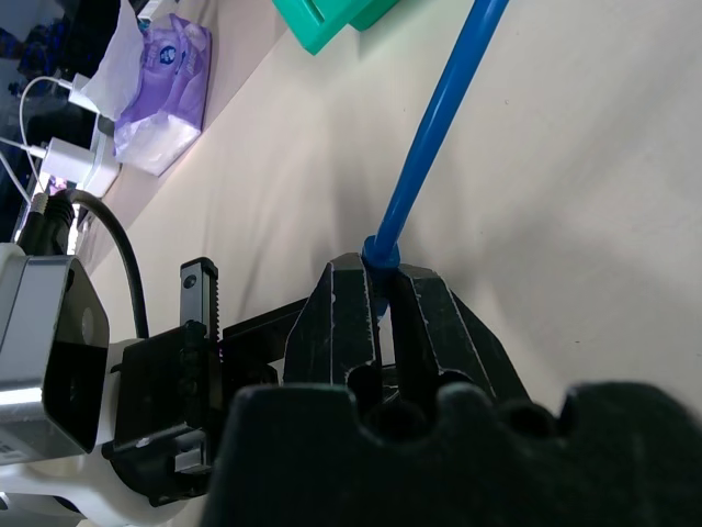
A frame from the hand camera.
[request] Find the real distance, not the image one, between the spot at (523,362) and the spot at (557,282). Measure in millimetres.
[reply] 23 mm
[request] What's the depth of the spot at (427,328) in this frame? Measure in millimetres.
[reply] 77 mm
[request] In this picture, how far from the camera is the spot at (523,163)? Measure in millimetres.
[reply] 132 mm
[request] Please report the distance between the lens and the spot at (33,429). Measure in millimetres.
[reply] 96 mm
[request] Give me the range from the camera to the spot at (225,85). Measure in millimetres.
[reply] 352 mm
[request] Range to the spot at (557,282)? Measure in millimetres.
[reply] 114 mm
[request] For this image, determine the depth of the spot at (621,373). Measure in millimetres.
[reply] 98 mm
